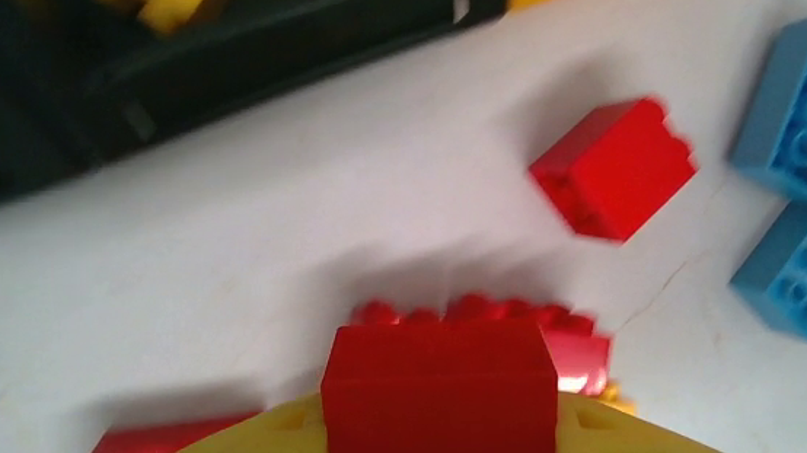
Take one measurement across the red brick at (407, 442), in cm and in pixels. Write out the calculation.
Real span ~ 2.9 cm
Edges: (328, 442), (554, 442)
Span in pixels = 554 - 328 = 226 px
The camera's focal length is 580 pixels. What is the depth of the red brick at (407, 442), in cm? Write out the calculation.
Distance = focal length * real span / span in pixels = 580 * 2.9 / 226 = 7.4 cm
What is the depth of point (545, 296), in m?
0.212
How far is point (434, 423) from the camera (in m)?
0.070
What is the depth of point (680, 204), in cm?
22.5
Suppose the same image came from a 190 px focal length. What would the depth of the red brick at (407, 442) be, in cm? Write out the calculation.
Distance = focal length * real span / span in pixels = 190 * 2.9 / 226 = 2.4 cm
